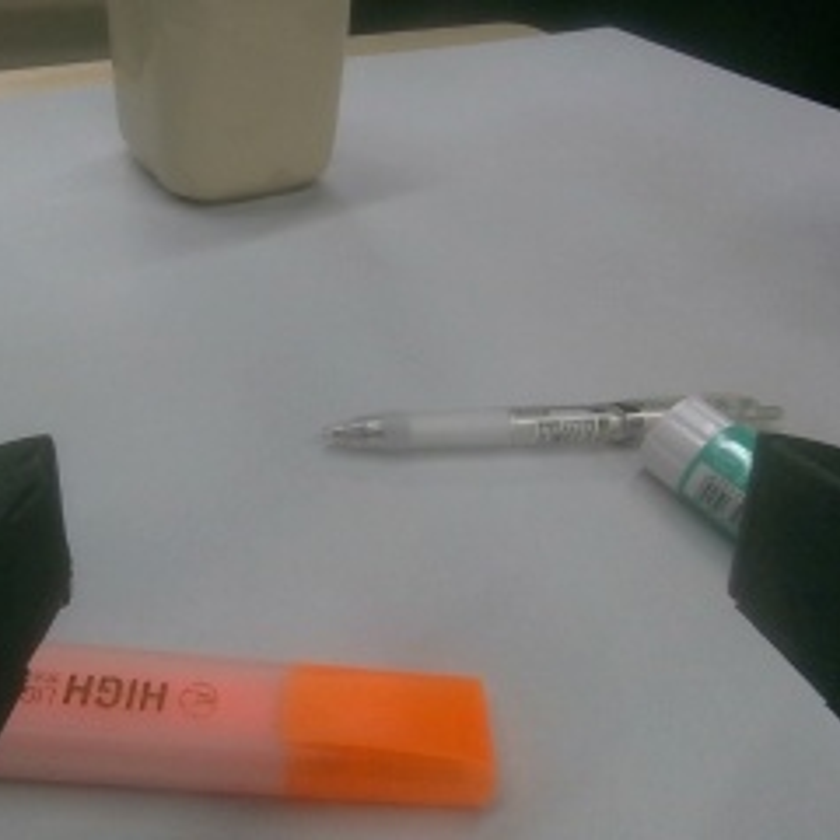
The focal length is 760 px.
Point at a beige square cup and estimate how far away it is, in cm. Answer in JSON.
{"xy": [225, 61], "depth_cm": 28.6}
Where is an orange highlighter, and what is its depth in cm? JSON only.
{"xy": [208, 726], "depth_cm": 14.2}
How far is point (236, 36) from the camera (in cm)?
28.2
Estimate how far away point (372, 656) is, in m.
0.172
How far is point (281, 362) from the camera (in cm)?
24.9
